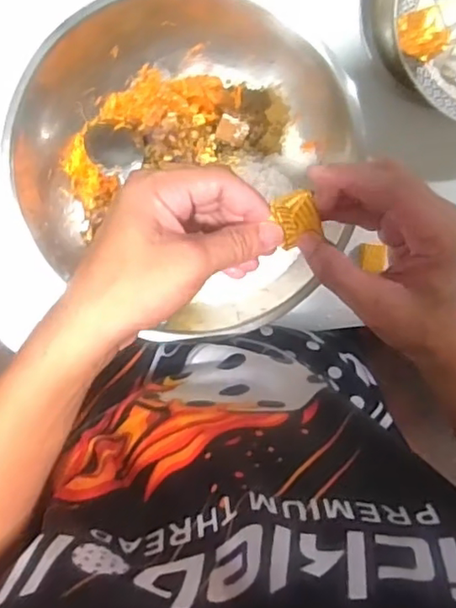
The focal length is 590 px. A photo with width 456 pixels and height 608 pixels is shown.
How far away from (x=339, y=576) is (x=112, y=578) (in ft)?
0.31

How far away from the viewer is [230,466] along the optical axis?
32.8cm

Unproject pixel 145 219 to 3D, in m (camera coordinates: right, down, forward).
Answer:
(-0.043, -0.044, 0.302)

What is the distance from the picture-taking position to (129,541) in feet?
1.02

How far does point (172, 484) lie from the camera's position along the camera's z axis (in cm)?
34.1

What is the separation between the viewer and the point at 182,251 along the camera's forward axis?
0.29m

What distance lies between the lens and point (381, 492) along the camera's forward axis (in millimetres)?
318

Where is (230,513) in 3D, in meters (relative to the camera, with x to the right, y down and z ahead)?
(0.001, 0.099, 0.297)

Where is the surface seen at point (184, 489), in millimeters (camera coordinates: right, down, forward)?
(-23, 99, 332)

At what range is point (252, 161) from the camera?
1.878ft

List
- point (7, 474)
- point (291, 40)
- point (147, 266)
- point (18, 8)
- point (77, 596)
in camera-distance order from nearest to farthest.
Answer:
point (77, 596), point (147, 266), point (7, 474), point (291, 40), point (18, 8)

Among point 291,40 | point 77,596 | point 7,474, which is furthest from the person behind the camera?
point 291,40

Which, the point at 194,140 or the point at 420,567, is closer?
the point at 420,567

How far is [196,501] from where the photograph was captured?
1.045 ft

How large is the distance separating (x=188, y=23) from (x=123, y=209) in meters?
0.31

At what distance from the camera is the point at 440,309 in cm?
32.8

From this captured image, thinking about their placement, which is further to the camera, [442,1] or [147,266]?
[442,1]

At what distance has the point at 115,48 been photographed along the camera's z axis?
536 millimetres

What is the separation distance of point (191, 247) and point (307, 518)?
0.14 m

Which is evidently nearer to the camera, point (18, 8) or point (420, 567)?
point (420, 567)

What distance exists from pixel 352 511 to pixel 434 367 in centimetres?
10.5

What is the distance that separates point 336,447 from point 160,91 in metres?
0.39

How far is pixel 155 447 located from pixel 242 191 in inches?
6.58
